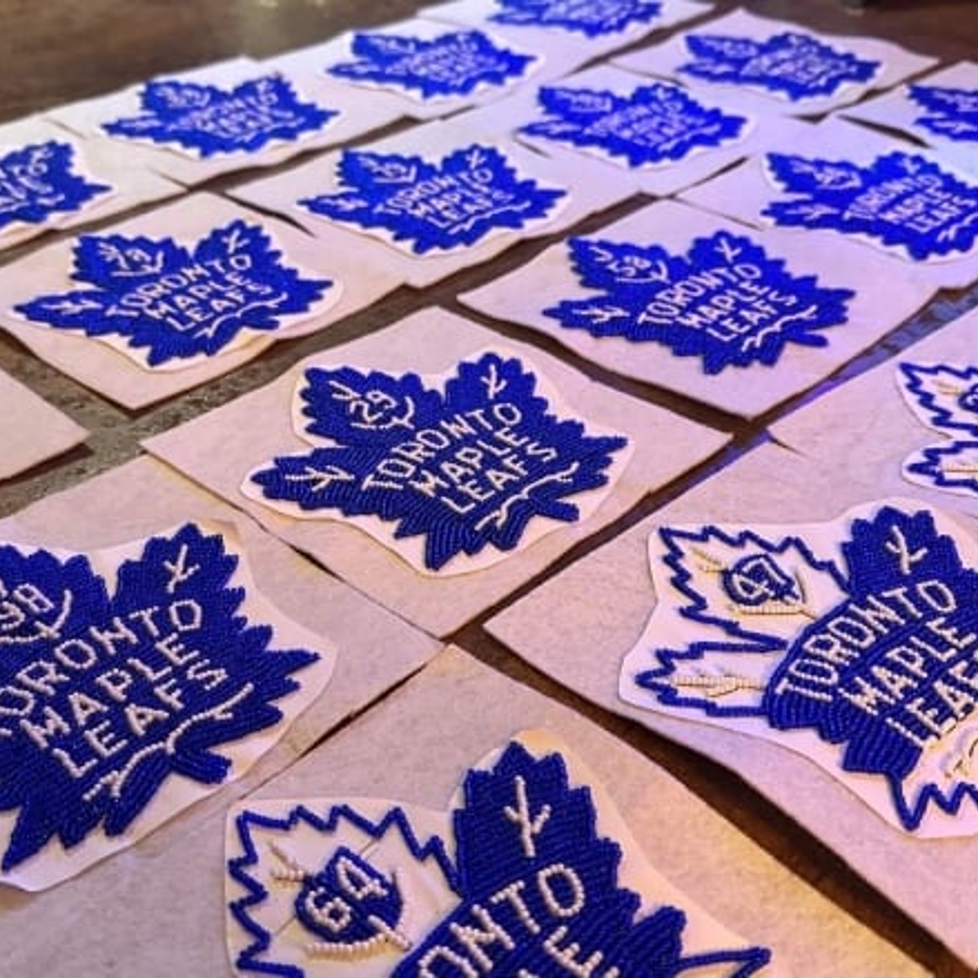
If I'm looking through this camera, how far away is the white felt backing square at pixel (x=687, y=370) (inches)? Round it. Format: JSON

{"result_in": 15}

